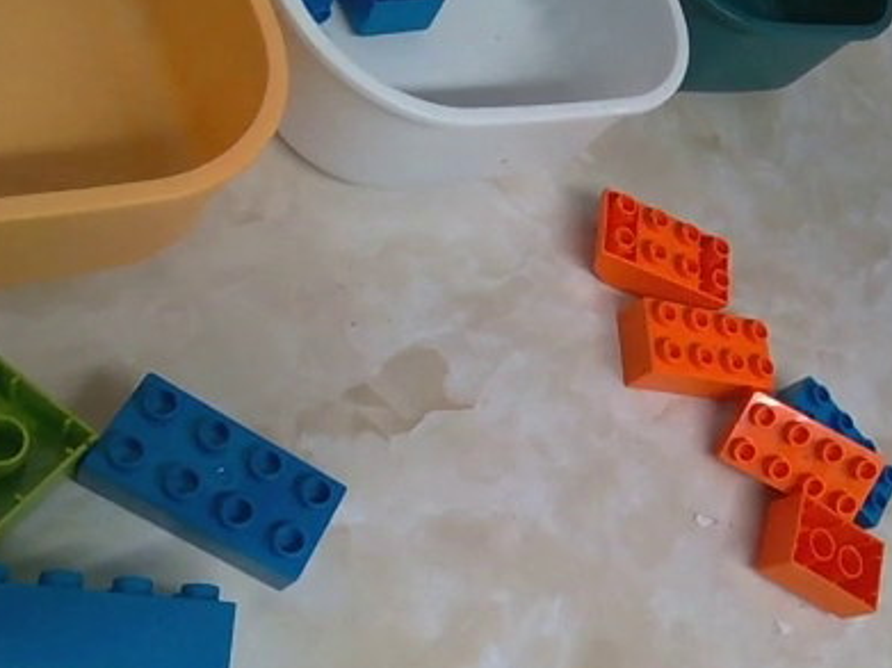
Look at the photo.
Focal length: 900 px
> If you measured the blue lego seen at 195,473 with a tape, what would you get along its longest side, in millimeters? A rough figure will do. Answer in JSON.
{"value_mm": 62}
> How wide is the blue lego seen at 195,473, for grasping purposes, in millimeters? A rough figure will do. Answer in JSON.
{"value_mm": 34}
> How far are the orange rounded plastic tub seen at 74,46 and the blue lego seen at 195,473 from each other, in millimeters? A rough figure will do. Answer in JSON.
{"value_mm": 150}
> Which is at less depth: the white tub seen at 555,39 or the orange rounded plastic tub seen at 74,46? Answer in JSON.
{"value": "orange rounded plastic tub"}
